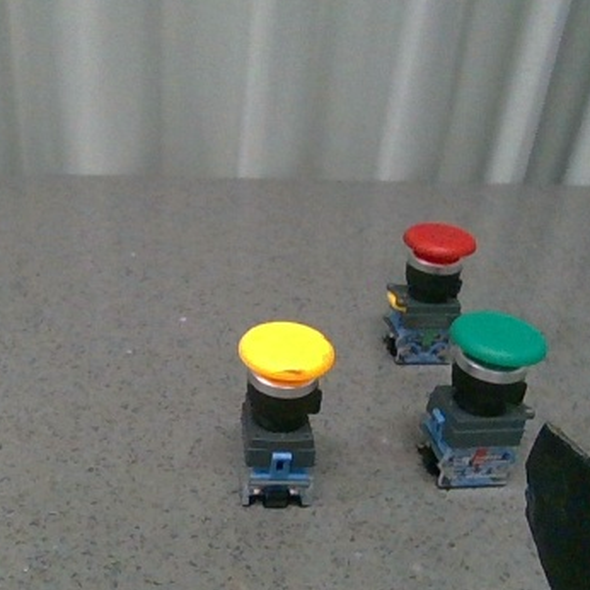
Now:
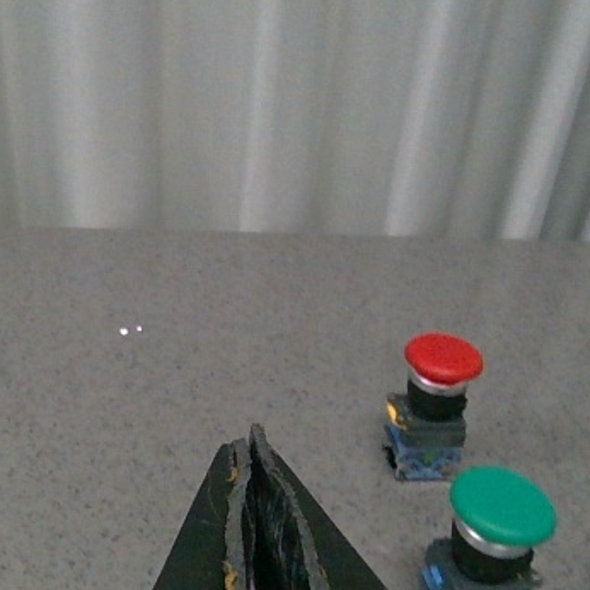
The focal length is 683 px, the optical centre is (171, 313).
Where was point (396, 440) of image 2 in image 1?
[395, 327]
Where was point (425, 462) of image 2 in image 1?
[423, 346]
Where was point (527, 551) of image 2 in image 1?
[521, 379]
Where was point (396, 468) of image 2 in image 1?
[396, 353]
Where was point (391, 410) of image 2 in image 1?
[390, 296]
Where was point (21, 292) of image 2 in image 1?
[30, 224]
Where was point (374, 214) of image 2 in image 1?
[367, 157]
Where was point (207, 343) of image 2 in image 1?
[212, 263]
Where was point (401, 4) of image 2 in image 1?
out of view
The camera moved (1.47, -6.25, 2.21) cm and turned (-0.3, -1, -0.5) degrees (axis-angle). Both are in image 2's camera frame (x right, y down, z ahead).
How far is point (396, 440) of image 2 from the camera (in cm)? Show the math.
Same point in image 1: (395, 327)
Lens distortion: small
Corrected for the turn = (395, 327) rotated by (0.3, 1, 0.5) degrees = (408, 326)
Parallax in y = 326 - 440 = -114 px
Pixels from centre = 326 - 313 = 13 px
Depth = (focal length * move down - pixels from centre * move ahead) / parallax = (683 * (-6.25) - 13 * 2.21) / (-114) = (-4268.75 - 28.73) / (-114) = -4297.48 / (-114) = 37.7 cm
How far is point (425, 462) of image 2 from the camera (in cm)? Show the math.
Same point in image 1: (423, 346)
Lens distortion: small
Corrected for the turn = (423, 346) rotated by (0.3, 1, 0.5) degrees = (436, 345)
Parallax in y = 345 - 462 = -117 px
Pixels from centre = 345 - 313 = 32 px
Depth = (focal length * move down - pixels from centre * move ahead) / parallax = (683 * (-6.25) - 32 * 2.21) / (-117) = (-4268.75 - 70.72) / (-117) = -4339.47 / (-117) = 37.1 cm
